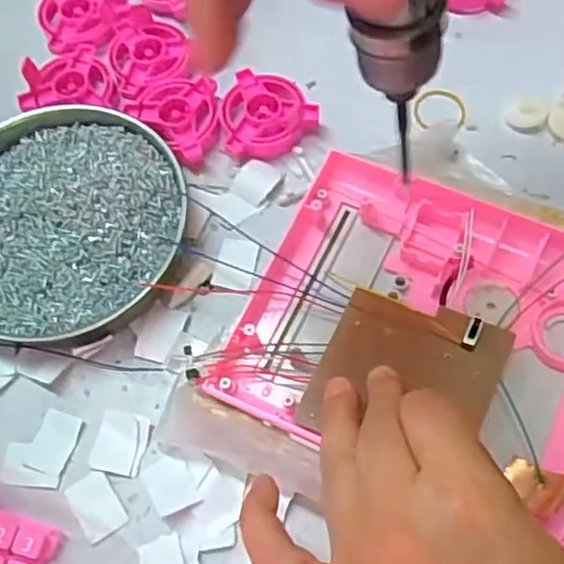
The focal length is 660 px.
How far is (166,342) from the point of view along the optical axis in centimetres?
33.5

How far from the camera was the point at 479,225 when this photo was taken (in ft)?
1.011

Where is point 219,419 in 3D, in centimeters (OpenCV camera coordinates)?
(-2.7, 6.0, 28.6)

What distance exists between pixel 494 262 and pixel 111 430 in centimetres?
19.8

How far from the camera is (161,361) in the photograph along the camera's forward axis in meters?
0.331

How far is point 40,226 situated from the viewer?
35.5 cm

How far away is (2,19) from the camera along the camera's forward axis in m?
0.443

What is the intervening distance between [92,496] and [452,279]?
0.195 meters

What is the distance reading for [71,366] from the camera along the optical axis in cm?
33.0

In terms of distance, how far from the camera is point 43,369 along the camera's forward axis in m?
0.328

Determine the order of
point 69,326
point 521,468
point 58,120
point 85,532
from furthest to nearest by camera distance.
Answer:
point 58,120
point 69,326
point 85,532
point 521,468

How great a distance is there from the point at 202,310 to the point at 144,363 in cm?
4.0

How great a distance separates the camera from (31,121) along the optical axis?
376 millimetres

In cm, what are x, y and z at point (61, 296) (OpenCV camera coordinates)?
(-11.2, 0.8, 34.0)

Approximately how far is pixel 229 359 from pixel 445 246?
0.376 feet

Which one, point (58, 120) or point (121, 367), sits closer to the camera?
point (121, 367)

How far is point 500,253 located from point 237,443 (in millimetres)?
147

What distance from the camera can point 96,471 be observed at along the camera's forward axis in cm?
30.8

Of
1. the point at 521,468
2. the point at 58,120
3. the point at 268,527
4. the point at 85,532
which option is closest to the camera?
the point at 268,527

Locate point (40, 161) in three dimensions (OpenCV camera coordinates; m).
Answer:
(-0.133, -0.066, 0.370)

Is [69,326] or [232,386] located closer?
[232,386]

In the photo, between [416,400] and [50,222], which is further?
[50,222]

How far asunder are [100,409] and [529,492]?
0.200 metres
